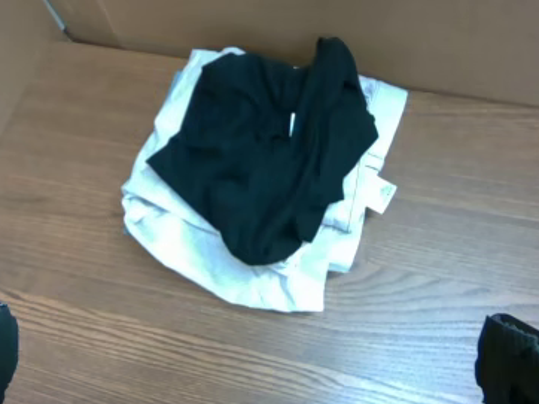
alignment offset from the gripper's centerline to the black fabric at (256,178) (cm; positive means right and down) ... 0.6, 15.8
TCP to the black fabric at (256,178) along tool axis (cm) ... 35.5
